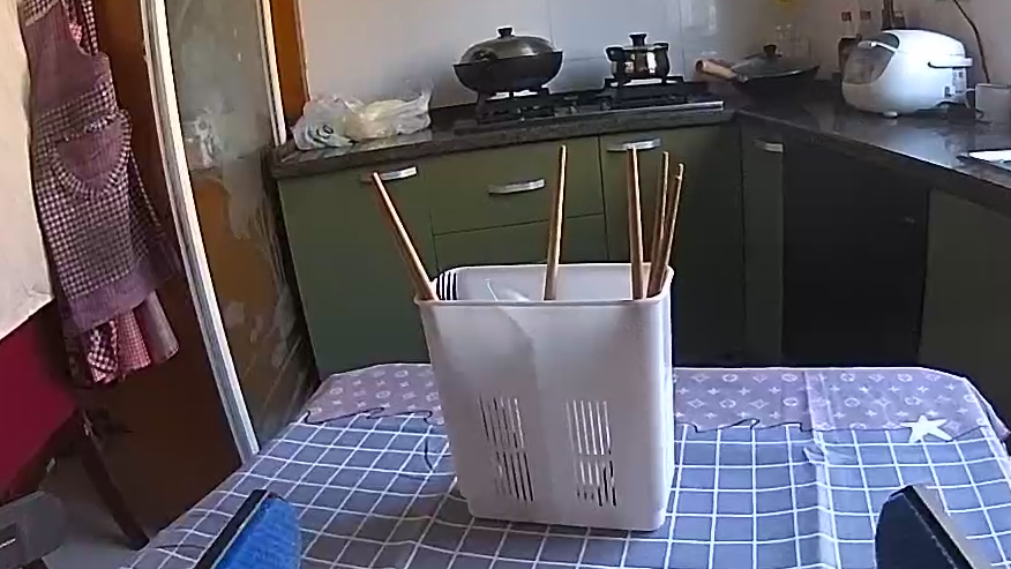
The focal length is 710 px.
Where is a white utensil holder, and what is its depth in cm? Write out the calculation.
Location: (556, 399)
Edges: (440, 399), (672, 396)
Span in pixels = √((672 − 440)² + (399 − 396)²) = 232 px
Real span ≈ 13.9 cm
Distance = focal length × real span / span in pixels = 710 × 13.9 / 232 = 42.5 cm
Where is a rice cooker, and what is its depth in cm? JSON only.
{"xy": [903, 72], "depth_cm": 149.9}
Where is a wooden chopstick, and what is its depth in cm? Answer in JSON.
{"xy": [427, 290], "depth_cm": 40.3}
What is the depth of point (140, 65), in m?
1.109
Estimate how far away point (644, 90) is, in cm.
207.7
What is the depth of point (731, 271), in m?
2.065
